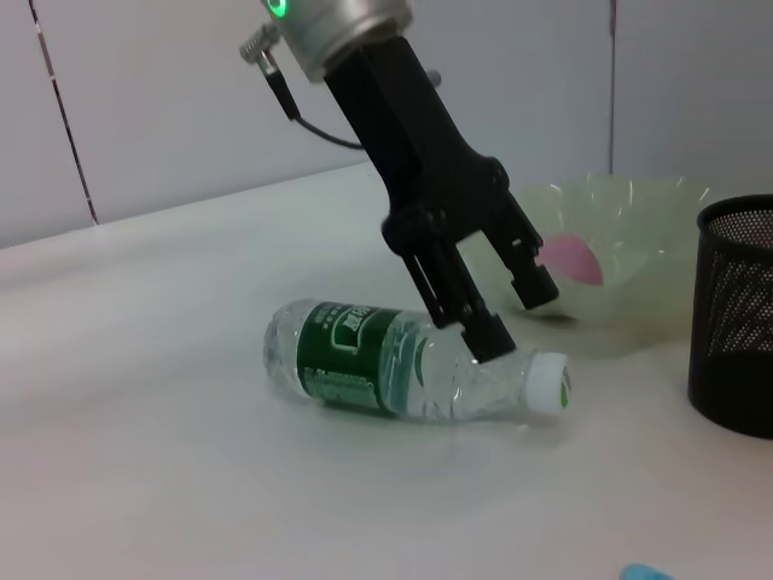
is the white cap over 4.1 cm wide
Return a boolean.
false
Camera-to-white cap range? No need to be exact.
38 cm
